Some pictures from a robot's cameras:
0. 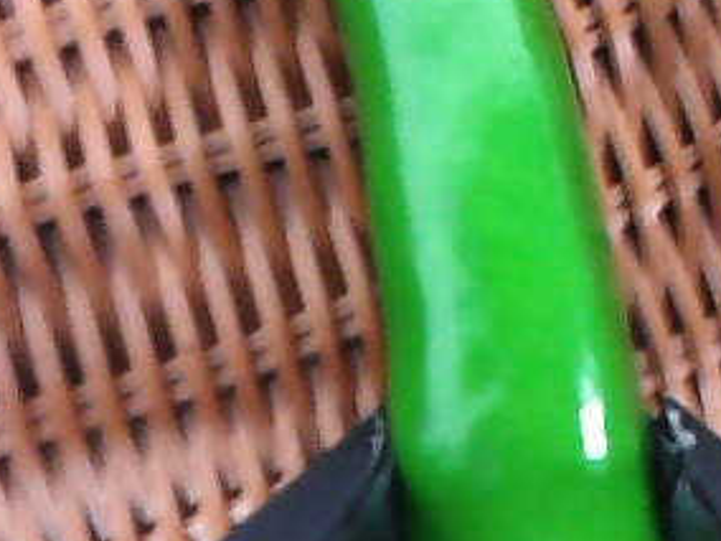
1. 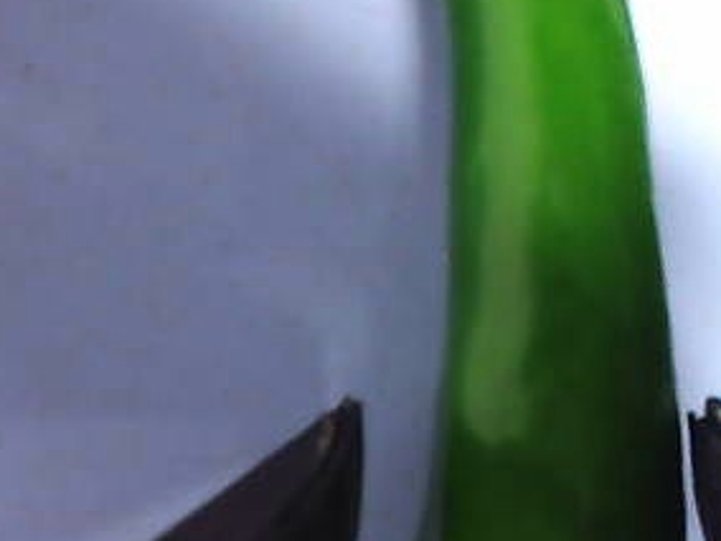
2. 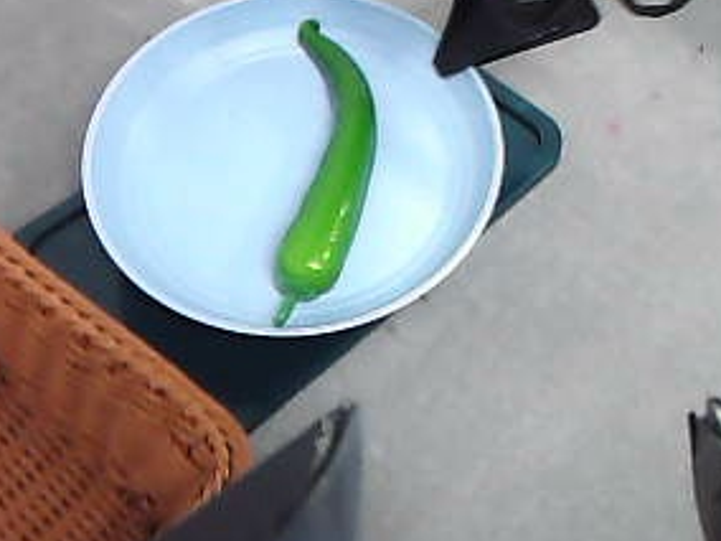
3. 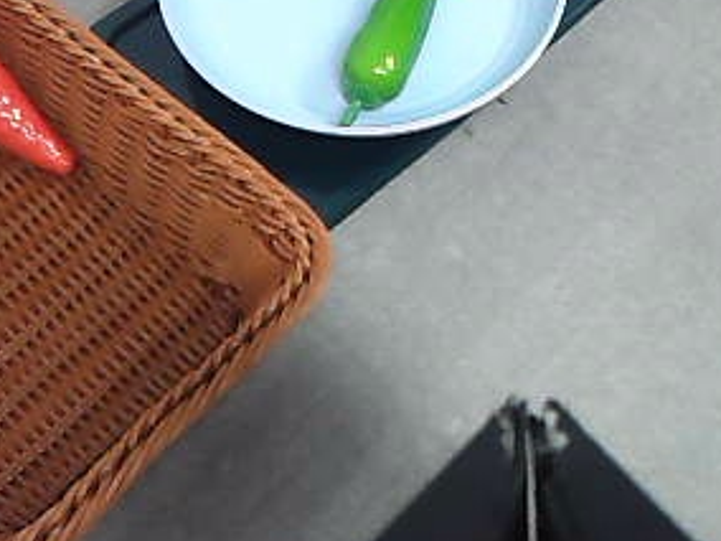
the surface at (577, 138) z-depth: 54.7 centimetres.
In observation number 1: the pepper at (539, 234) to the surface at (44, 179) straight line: 8.8 centimetres.
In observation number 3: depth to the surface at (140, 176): 51.8 centimetres.
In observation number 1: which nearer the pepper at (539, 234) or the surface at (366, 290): The pepper at (539, 234).
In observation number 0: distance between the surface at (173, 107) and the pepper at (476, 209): 5.0 centimetres.
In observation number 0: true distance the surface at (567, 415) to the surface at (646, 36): 6.0 centimetres.
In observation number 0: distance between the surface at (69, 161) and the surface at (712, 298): 8.3 centimetres.
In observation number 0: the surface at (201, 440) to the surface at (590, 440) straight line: 5.9 centimetres.
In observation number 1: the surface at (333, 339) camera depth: 20.6 centimetres.
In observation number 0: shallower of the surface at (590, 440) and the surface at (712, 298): The surface at (590, 440).
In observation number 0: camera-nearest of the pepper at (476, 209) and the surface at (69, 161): The pepper at (476, 209).
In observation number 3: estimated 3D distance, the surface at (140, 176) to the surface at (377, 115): 11.3 centimetres.
